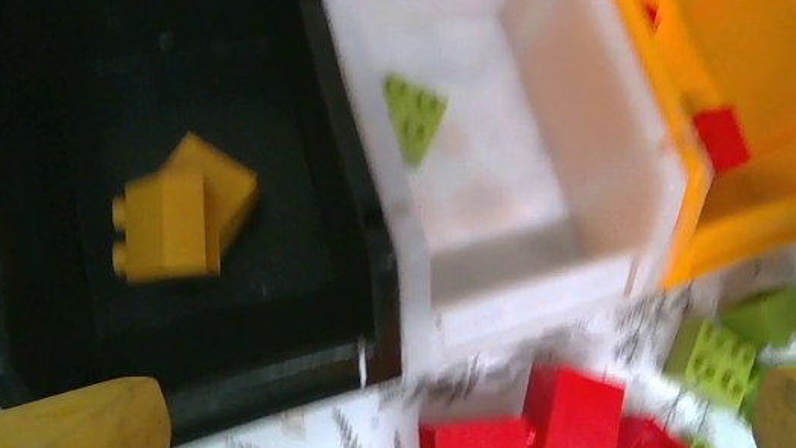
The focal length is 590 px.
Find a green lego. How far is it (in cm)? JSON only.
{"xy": [711, 359], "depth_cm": 27.8}
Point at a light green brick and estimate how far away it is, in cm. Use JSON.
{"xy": [766, 319], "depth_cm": 27.9}
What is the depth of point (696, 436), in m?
0.28
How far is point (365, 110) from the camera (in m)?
0.21
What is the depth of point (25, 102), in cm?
21.1
